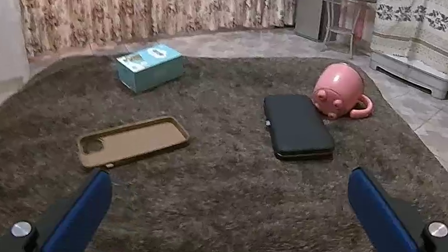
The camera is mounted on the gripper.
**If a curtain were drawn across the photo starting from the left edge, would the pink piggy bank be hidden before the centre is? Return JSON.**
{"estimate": "no"}

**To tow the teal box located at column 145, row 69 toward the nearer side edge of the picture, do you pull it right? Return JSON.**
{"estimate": "no"}

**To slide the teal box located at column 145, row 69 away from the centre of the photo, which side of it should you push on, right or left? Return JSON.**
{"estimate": "right"}

